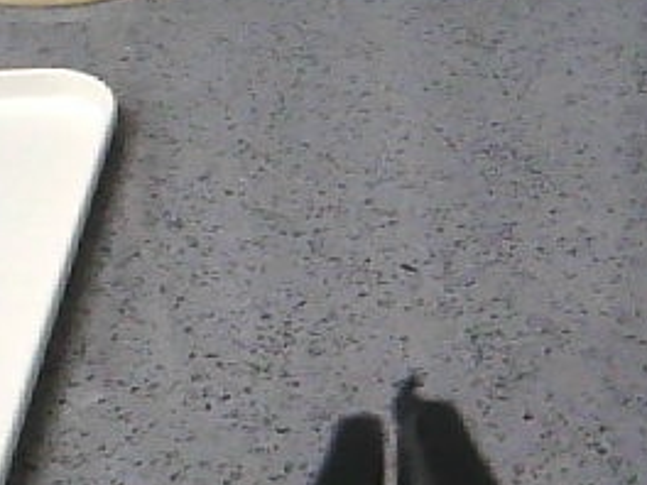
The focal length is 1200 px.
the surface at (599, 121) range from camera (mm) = 455
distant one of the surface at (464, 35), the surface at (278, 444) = surface at (464, 35)
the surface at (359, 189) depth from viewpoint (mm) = 433
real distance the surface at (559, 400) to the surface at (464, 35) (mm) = 212
